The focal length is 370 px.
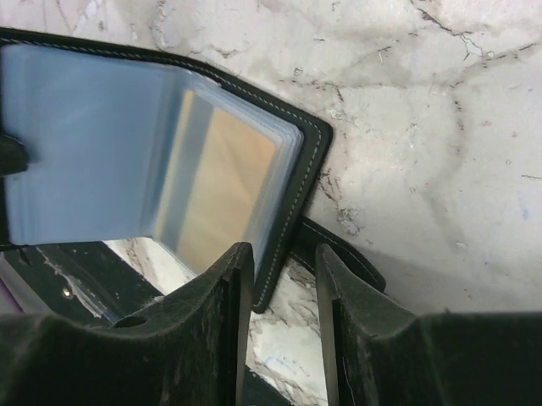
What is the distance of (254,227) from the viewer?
6.55 inches

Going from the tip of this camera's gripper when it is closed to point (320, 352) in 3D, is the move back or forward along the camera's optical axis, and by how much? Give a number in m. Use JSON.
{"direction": "forward", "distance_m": 0.026}

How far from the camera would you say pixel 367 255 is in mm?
146

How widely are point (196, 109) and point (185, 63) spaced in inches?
0.91

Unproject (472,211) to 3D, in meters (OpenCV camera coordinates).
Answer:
(0.067, 0.003, 0.118)

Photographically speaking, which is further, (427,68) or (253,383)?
(253,383)

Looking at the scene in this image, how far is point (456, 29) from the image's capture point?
0.355 ft

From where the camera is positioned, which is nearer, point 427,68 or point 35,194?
point 427,68

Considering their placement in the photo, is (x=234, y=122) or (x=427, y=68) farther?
(x=234, y=122)

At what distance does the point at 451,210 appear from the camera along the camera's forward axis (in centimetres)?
12.2

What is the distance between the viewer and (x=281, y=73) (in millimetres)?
150

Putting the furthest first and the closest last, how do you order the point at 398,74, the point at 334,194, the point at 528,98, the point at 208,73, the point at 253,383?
1. the point at 253,383
2. the point at 208,73
3. the point at 334,194
4. the point at 398,74
5. the point at 528,98

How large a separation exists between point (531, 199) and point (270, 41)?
0.111m

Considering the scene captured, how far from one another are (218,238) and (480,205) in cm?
11.6

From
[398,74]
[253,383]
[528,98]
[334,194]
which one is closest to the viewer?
[528,98]

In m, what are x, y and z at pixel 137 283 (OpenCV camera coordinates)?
(-0.092, 0.056, 0.261)

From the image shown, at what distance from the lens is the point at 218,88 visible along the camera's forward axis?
0.165 m

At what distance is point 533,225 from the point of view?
0.107 metres

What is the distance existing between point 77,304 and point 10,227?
7.10 inches

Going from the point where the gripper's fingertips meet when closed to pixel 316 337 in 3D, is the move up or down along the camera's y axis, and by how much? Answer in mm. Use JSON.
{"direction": "down", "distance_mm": 44}

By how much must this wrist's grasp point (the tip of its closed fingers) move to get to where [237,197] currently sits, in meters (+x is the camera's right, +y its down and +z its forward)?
(-0.020, -0.022, 0.018)

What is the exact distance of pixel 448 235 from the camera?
0.124m

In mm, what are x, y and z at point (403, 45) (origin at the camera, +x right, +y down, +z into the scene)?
(44, -52, 119)

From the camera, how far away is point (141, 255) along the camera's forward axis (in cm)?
25.0

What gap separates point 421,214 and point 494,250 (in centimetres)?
2.6

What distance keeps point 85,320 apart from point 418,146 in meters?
0.313

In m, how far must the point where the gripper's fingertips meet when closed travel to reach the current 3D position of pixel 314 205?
0.024
